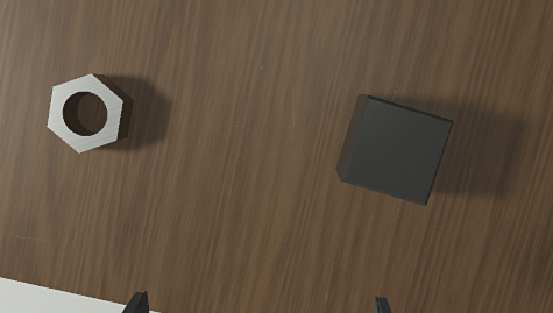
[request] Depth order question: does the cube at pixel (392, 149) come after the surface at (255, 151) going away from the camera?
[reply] No.
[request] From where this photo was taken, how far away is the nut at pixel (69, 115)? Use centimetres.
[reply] Approx. 27 cm.
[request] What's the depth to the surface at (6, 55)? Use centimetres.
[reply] Approx. 27 cm.
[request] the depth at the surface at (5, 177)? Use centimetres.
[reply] Approx. 28 cm.
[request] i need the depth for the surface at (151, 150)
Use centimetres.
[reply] Approx. 28 cm.
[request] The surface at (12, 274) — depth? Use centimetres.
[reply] Approx. 29 cm.
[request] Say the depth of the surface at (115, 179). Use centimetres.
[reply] Approx. 28 cm.
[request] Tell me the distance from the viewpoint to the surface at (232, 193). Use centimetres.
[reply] Approx. 28 cm.
